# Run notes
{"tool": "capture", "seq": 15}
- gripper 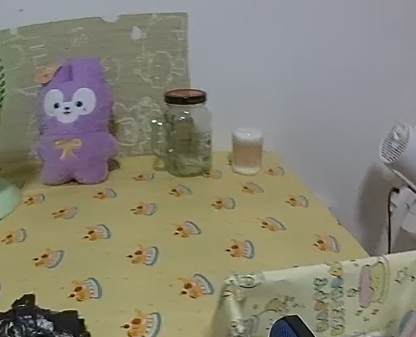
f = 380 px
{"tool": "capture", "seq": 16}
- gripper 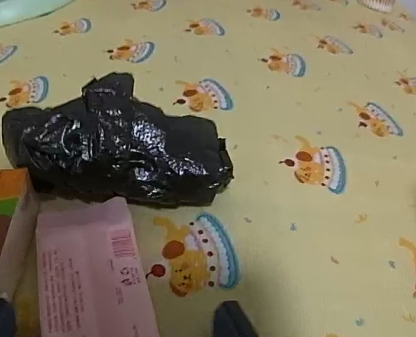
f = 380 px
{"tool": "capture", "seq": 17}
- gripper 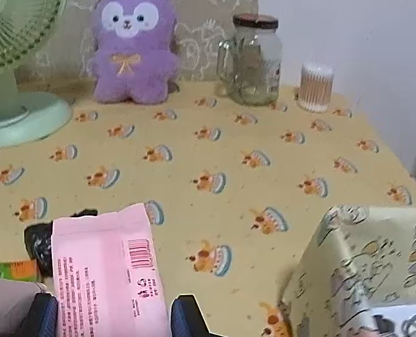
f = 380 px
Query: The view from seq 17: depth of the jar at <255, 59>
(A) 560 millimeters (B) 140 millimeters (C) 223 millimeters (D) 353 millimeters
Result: A
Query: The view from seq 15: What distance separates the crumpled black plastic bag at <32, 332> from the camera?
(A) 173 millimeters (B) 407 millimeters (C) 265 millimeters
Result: C
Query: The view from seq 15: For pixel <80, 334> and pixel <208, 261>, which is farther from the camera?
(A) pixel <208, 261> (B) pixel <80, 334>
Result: A
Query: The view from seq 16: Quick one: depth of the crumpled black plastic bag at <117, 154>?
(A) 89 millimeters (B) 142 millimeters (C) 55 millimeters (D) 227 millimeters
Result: B
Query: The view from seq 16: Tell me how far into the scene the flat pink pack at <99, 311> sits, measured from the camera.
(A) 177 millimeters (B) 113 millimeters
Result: B
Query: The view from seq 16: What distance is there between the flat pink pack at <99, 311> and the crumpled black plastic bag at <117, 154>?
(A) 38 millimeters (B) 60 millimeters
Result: B
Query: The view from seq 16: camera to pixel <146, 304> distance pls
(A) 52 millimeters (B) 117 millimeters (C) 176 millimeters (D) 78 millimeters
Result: B
